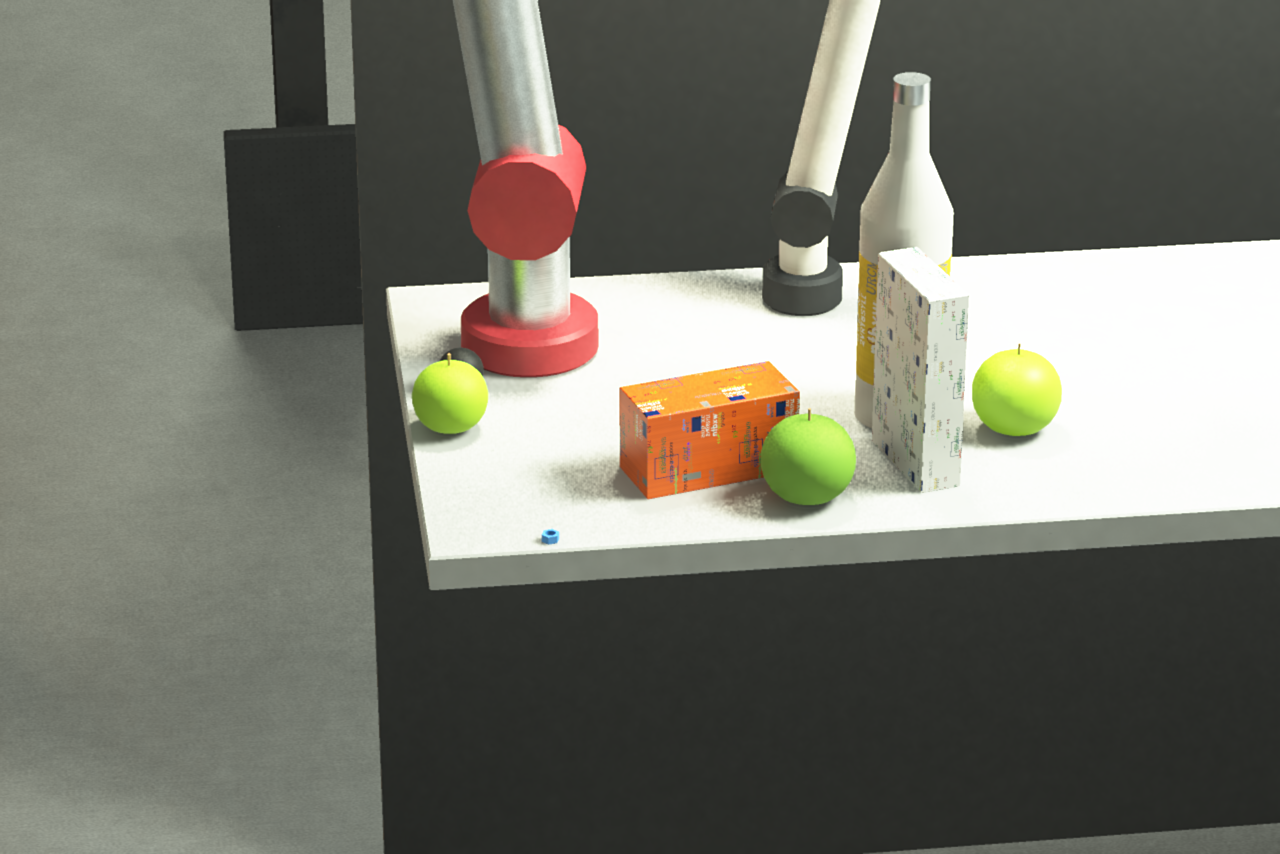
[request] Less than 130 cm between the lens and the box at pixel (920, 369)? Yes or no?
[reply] no
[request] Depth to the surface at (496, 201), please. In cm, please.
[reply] 291 cm
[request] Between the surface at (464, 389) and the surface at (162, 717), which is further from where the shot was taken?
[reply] the surface at (162, 717)
